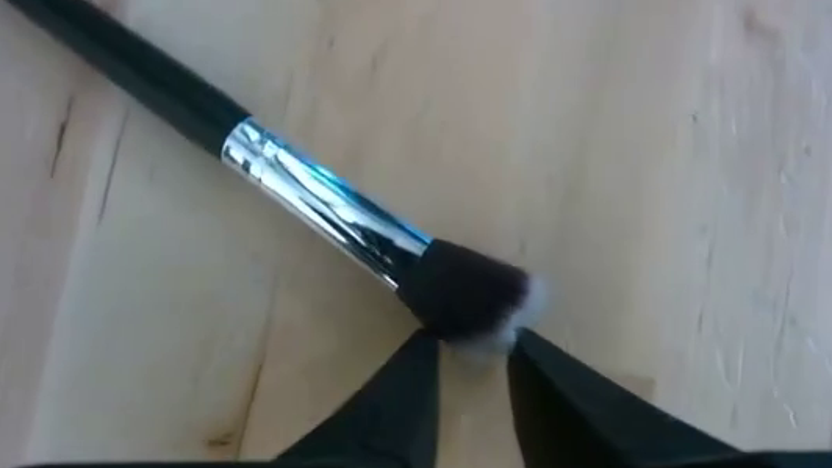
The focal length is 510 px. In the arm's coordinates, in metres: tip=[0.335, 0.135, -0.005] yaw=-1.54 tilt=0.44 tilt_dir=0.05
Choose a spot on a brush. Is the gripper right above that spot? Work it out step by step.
Brush: at (473, 296)
Where the gripper would land: (482, 352)
Gap right in the image ~ -0.003 m
Gap up in the image ~ 0.012 m
Image right, in the arm's axes = (cos(yaw), sin(yaw)) = (cos(-1.54), sin(-1.54)) = (0.031, -1.000)
Image up, in the arm's axes = (-sin(yaw), cos(yaw)) = (1.000, 0.031)
Move = gap right * image right + gap up * image up = -0.003 * (0.031, -1.000) + 0.012 * (1.000, 0.031) = (0.012, 0.003) m
Target = tip + move = (0.335, 0.135) + (0.012, 0.003) = (0.347, 0.138) m
Distance to move = sqrt(0.012**2 + 0.003**2) = 0.012 m
Lined up (within 0.02 m)? 0.012 < 0.02, so yes
